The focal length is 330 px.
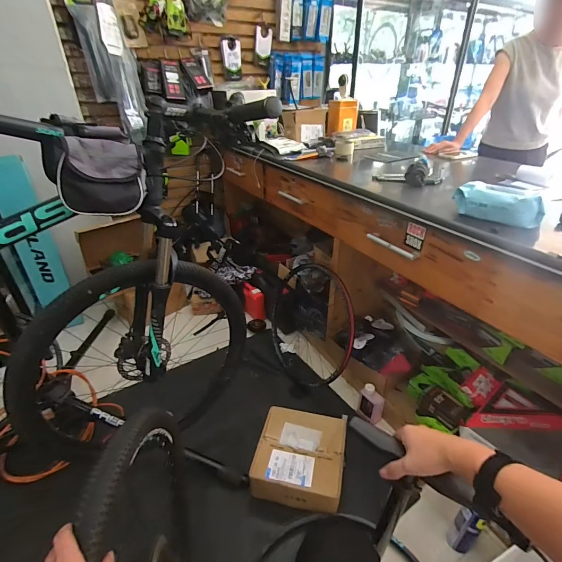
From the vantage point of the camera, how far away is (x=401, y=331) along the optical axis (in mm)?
1472

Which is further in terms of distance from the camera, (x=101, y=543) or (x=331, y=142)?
(x=331, y=142)

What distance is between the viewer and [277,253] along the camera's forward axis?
1855mm

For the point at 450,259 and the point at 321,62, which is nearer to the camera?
the point at 450,259

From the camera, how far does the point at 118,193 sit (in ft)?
2.259

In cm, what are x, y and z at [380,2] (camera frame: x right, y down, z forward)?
(61.0, -170.0, 206.1)

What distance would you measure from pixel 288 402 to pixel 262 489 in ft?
1.175

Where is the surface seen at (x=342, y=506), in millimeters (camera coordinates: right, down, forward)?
(202, 738, 1059)

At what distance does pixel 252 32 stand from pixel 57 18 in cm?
102.3

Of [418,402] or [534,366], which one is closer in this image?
[534,366]

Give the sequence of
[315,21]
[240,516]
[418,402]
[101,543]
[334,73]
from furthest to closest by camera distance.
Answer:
[334,73] > [315,21] > [418,402] > [240,516] > [101,543]

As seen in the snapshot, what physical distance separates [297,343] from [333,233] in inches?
23.54

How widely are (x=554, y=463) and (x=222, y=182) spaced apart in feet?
7.191

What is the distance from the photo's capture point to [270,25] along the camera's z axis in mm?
2074

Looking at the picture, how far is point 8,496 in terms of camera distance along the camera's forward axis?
3.642 ft

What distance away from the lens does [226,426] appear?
45.31 inches

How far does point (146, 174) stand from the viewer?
0.718 meters

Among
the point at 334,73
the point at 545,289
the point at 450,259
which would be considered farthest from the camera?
the point at 334,73

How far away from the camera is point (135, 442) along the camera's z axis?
0.585 m

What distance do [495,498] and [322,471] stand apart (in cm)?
74.7

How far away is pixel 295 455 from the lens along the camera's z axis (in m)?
1.076

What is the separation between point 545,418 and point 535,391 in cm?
9.0

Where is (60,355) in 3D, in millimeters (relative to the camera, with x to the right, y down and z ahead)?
(-960, 327, 1444)
